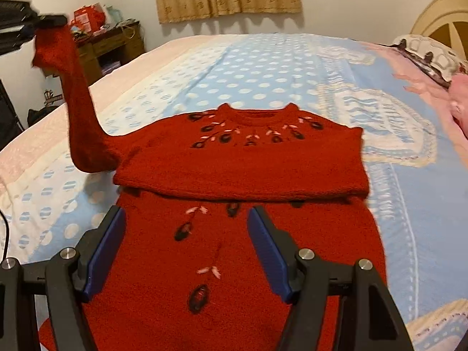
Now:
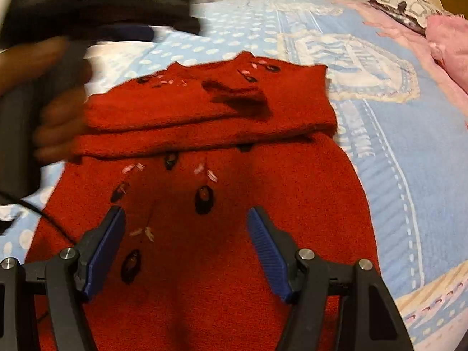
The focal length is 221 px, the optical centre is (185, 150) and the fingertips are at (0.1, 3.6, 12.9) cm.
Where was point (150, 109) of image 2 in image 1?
[208, 153]
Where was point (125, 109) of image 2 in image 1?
[180, 146]
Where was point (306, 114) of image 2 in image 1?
[345, 177]
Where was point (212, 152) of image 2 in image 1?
[268, 204]
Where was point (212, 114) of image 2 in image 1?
[266, 166]
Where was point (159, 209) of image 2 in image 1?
[224, 252]
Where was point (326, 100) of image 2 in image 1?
[361, 164]
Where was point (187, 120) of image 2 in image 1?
[245, 171]
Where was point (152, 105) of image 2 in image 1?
[209, 149]
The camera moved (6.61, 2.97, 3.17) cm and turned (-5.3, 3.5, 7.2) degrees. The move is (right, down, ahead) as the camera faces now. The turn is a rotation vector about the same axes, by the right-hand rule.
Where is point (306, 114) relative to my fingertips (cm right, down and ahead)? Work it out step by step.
Match in image 1: (345, 177)
Lens distortion: too large to triangulate
Estimated depth: about 21.7 cm
Right of the camera: about 13.5 cm
Down from the camera: about -4.1 cm
Offset = (right, down, depth) - fingertips = (13.5, -4.1, 21.7) - (0.1, 3.6, 12.9) = (13.4, -7.7, 8.8) cm
If I closed now, would that point be between the fingertips? no
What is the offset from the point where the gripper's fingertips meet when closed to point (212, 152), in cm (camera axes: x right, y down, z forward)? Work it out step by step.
Match in image 1: (268, 204)
Lens distortion: too large to triangulate
Estimated depth: about 23.6 cm
Right of the camera = (x - centre x) * depth / focal length = (212 - 185) * 23.6 / 221 = 2.9 cm
Down from the camera = (y - centre y) * depth / focal length = (152 - 150) * 23.6 / 221 = 0.2 cm
Offset = (right, down, depth) - fingertips = (2.9, 0.2, 23.6) - (0.1, 3.6, 12.9) = (2.8, -3.4, 10.7) cm
If I closed now, would that point be between the fingertips? no
